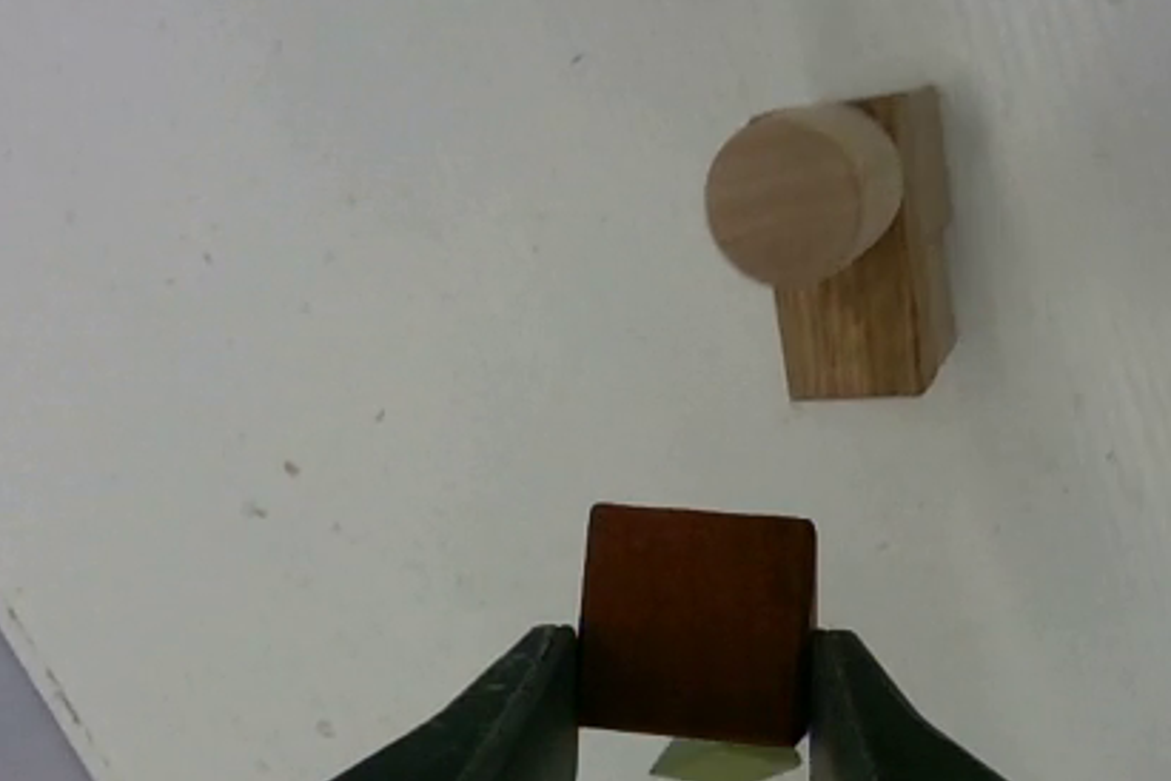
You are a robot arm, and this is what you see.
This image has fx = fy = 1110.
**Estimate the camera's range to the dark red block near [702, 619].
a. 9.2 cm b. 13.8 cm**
b

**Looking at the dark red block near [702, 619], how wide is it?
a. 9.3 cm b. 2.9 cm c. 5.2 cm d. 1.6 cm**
b

